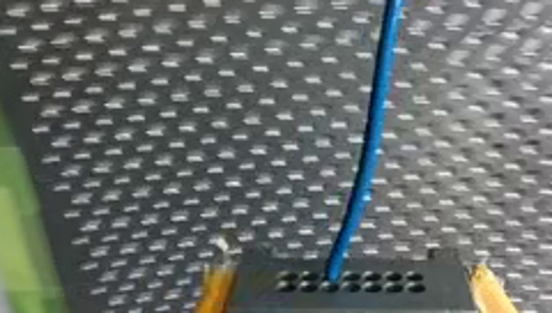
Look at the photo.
Operator: How far is the surface at (265,40) from where the picture was taken (centimetres)?
Robot: 39.4
Operator: I'd like to know which is nearer the camera: the surface at (198,252) or the surface at (415,65).
Robot: surface at (415,65)
Operator: Between the surface at (198,252) and the surface at (265,40), how far is it (centimetres)?
Robot: 15.3
Operator: Depth estimate for the surface at (106,21), please. Report lengths in centimetres.
Robot: 40.4
